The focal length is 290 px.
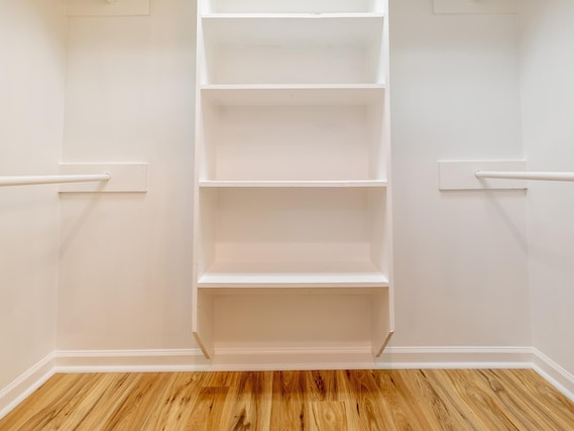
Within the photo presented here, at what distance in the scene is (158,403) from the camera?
1205 millimetres

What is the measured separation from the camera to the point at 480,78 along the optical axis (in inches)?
56.2

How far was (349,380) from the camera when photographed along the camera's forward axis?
1.31 metres

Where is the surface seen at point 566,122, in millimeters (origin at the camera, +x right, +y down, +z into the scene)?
(1179, -392, 1159)

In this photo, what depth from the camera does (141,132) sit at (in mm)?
1479

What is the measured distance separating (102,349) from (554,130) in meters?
2.34

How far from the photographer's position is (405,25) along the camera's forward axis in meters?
1.45

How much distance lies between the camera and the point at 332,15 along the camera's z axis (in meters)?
1.20

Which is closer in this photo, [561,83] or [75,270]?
[561,83]

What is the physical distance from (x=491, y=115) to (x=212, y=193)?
4.78ft

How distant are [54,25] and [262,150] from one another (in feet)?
3.77

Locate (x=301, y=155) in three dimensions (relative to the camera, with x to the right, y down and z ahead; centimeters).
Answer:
(7, -30, 146)

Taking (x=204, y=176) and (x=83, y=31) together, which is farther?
(x=83, y=31)

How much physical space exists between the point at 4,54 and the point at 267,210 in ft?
3.98

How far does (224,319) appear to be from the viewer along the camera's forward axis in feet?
4.81

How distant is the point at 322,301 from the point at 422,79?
4.10ft

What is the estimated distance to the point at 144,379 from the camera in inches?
54.1

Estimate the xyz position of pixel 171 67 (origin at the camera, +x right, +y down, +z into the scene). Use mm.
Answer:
(-582, -755, 1490)

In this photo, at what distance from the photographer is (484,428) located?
1.02m

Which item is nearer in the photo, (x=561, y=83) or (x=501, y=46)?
(x=561, y=83)

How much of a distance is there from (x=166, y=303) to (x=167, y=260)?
0.69 feet
